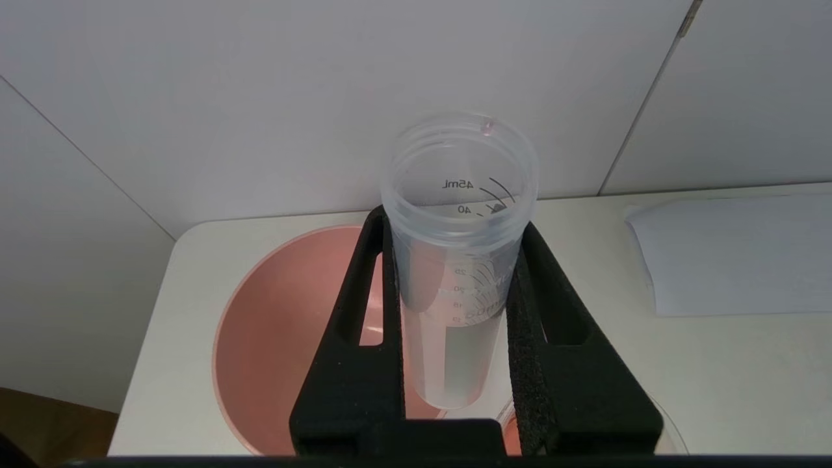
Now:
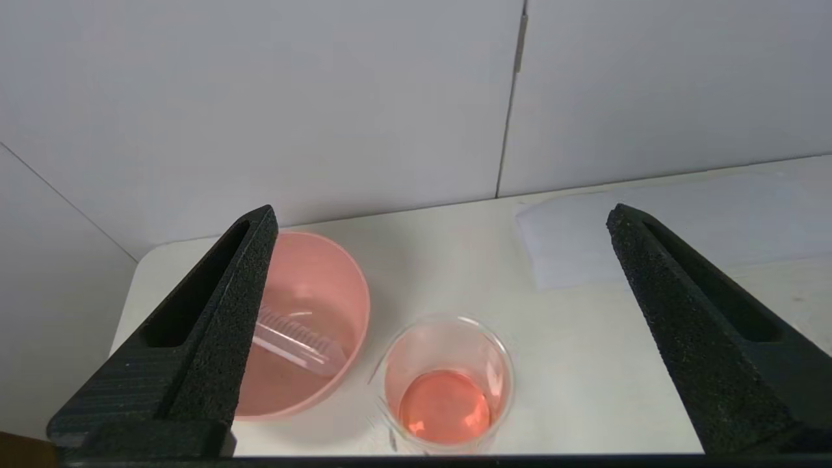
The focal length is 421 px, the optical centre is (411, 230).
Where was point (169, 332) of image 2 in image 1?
on the gripper
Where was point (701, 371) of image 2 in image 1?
on the gripper
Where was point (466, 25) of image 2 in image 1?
out of view
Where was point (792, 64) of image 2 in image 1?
out of view
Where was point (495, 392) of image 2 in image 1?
hidden
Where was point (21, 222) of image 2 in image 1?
[50, 191]
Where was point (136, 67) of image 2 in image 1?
[187, 3]
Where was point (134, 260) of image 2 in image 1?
[171, 238]
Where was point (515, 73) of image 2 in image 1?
[678, 38]
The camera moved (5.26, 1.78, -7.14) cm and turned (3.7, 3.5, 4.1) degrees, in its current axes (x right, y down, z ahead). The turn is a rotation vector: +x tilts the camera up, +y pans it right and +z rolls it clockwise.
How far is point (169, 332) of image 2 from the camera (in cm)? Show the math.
Match in image 1: it moves with the camera, so can't triangulate
Depth by eye ≈ 7.6 cm
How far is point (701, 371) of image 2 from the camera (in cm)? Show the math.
Match in image 1: it moves with the camera, so can't triangulate
Depth by eye ≈ 7.9 cm
